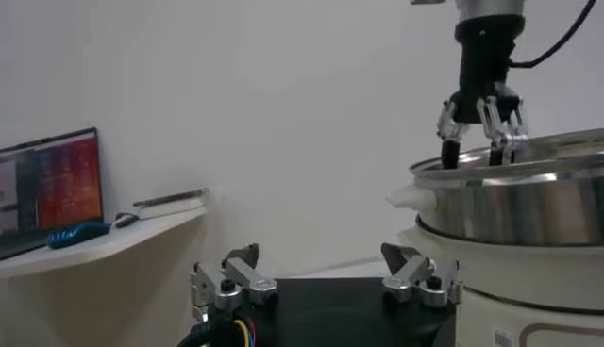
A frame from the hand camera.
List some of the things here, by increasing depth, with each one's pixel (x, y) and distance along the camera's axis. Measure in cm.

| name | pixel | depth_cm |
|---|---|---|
| stainless steel pot | [552, 194] | 23.7 |
| white electric cooker | [526, 237] | 25.0 |
| white shelf | [44, 258] | 42.5 |
| blue computer mouse | [84, 231] | 50.5 |
| book | [193, 200] | 67.1 |
| laptop | [48, 185] | 76.1 |

